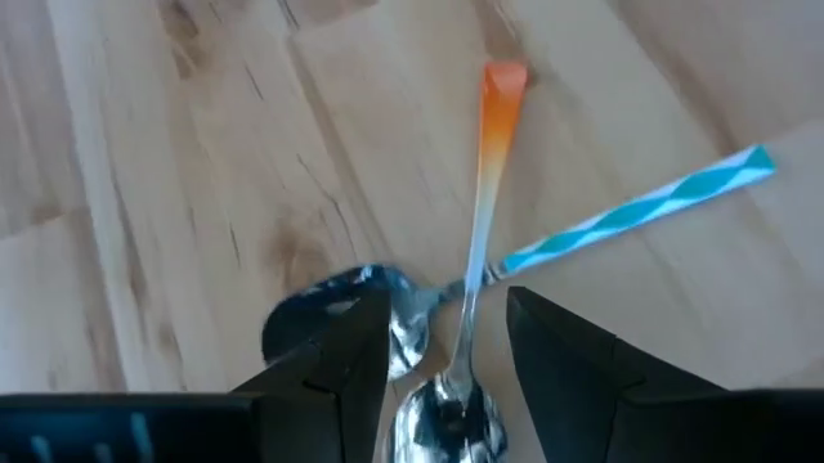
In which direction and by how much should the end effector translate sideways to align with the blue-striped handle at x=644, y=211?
Right 0.07 meters

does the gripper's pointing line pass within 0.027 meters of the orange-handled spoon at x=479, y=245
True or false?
True

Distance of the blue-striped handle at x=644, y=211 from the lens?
Approximately 0.14 meters

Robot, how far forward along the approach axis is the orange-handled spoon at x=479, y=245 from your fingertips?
Approximately 0.04 meters

